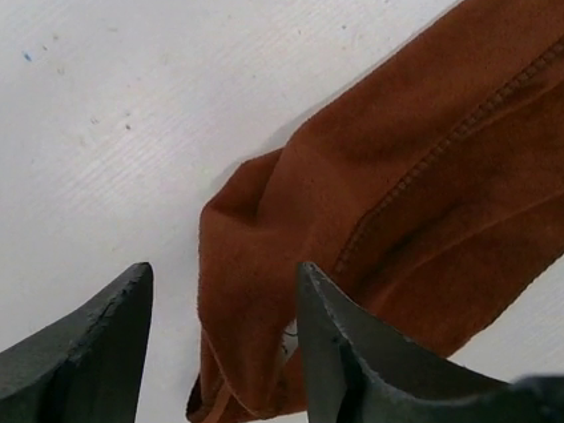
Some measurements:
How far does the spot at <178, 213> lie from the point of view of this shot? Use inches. I'd say 10.6 inches.
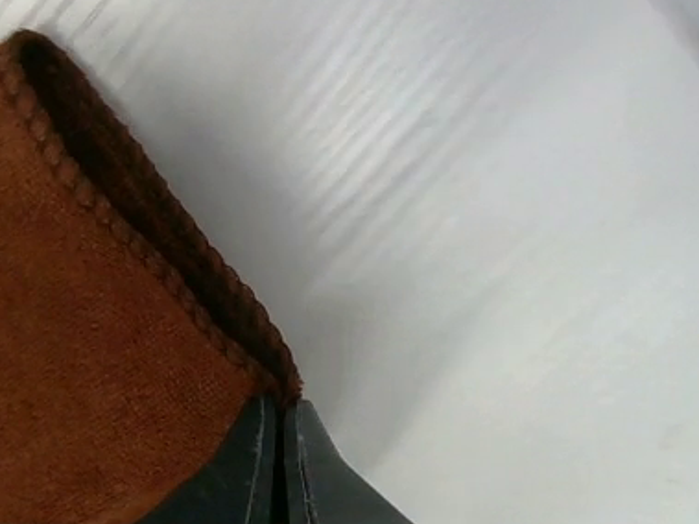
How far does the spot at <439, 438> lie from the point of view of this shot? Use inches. I'd say 7.8 inches.
